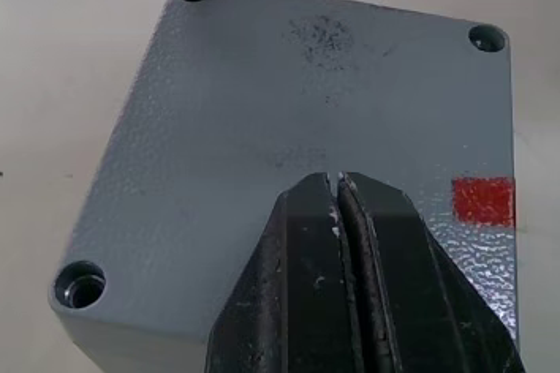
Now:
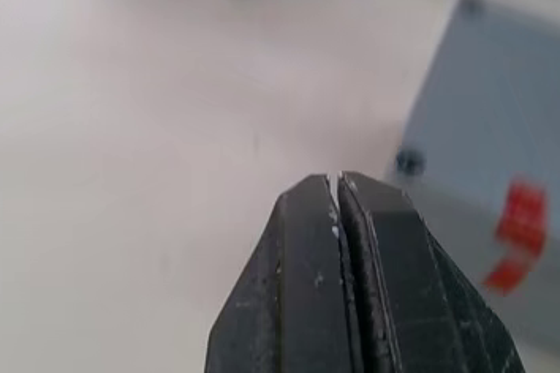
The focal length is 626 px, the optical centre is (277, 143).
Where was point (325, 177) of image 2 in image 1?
on the gripper
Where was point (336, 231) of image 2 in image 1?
on the gripper
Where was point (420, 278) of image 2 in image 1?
on the gripper
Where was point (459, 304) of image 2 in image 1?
on the gripper
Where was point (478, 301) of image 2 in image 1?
on the gripper
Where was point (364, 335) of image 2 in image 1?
on the gripper
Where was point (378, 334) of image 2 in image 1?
on the gripper
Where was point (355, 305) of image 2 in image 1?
on the gripper
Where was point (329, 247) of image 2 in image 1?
on the gripper
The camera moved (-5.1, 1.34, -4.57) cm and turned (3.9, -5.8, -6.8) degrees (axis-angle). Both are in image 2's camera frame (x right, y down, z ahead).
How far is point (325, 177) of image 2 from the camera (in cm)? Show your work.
Match in image 1: it moves with the camera, so can't triangulate
Depth ≈ 9.0 cm
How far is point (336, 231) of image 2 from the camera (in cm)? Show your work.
Match in image 1: it moves with the camera, so can't triangulate
Depth ≈ 7.6 cm
